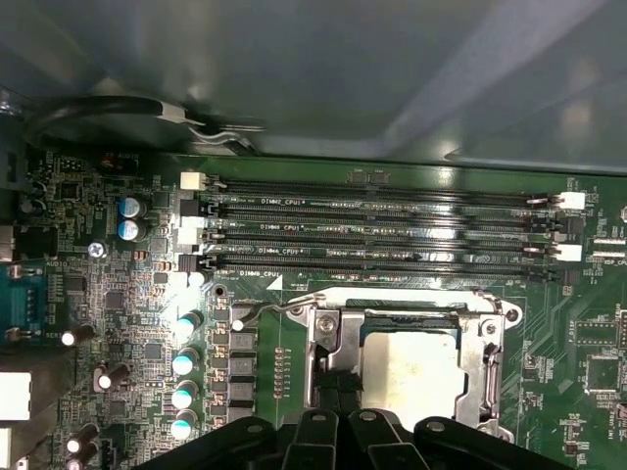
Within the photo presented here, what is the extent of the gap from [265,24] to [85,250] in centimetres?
13.1

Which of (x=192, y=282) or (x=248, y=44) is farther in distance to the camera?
(x=192, y=282)

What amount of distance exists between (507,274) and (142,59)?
6.23 inches

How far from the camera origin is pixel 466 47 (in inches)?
2.82

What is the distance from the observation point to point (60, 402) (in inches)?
6.31

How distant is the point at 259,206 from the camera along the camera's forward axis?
16.1cm

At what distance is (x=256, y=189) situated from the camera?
0.161 m

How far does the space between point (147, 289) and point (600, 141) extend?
0.572 feet

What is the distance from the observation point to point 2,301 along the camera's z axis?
5.80 inches

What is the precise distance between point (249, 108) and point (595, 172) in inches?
6.05

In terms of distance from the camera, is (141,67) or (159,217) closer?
(141,67)

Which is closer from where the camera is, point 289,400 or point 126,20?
point 126,20

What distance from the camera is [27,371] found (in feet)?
0.432

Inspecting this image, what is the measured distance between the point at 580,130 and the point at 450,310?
8.4cm

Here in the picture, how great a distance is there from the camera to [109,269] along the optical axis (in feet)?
0.525

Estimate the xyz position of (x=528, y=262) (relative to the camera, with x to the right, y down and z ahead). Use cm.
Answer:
(9.3, 1.0, 16.6)

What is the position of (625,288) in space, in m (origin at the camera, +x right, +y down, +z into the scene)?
(0.142, 0.022, 0.174)

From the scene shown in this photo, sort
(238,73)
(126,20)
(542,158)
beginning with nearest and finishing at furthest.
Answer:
1. (126,20)
2. (238,73)
3. (542,158)

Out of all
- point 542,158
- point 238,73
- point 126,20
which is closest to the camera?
point 126,20

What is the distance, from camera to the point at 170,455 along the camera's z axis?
90 mm

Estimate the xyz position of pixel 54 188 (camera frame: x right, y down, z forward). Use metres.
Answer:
(-0.107, -0.021, 0.158)

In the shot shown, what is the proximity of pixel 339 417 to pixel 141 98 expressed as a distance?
11.1 centimetres

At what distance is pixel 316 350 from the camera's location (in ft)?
0.531
